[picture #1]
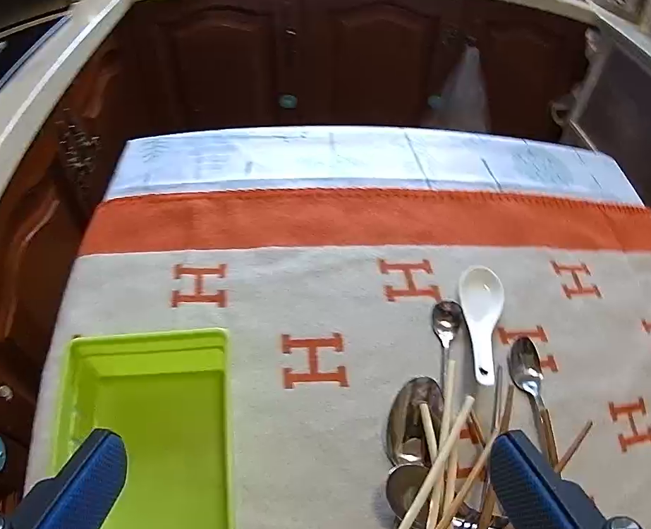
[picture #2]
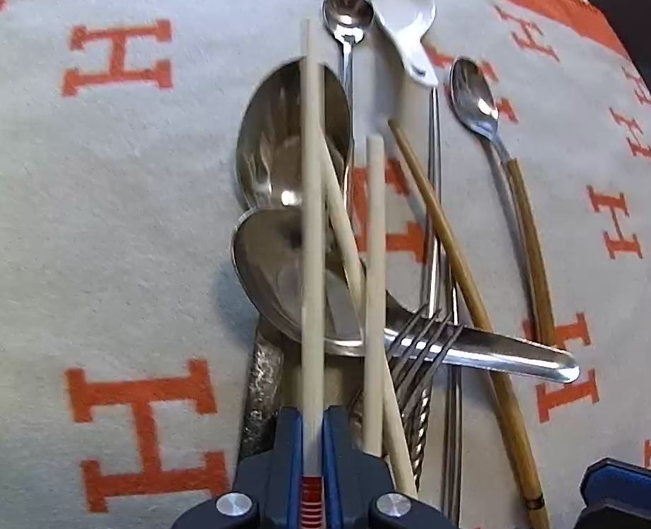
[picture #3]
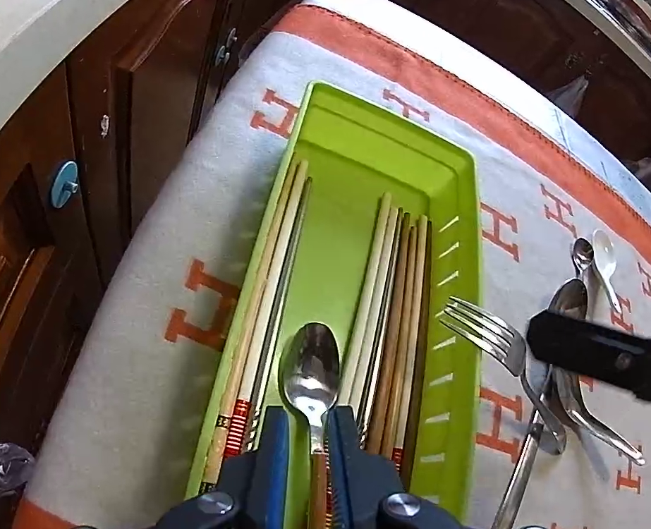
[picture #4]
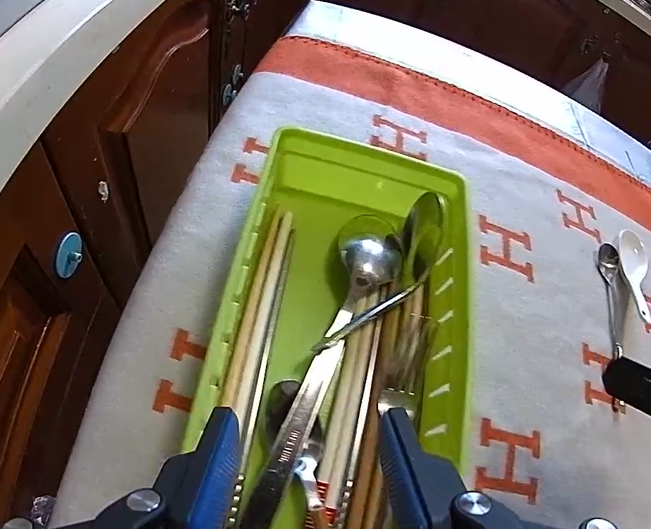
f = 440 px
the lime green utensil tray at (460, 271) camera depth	22.6 cm
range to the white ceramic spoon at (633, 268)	31.5 cm
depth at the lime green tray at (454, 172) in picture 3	28.1 cm
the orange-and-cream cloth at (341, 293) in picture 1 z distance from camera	35.1 cm
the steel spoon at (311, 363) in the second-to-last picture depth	19.9 cm
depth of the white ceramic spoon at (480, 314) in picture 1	33.6 cm
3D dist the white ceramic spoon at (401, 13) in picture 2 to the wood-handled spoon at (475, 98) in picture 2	6.1 cm
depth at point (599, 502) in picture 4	21.0 cm
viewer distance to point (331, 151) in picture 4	25.3 cm
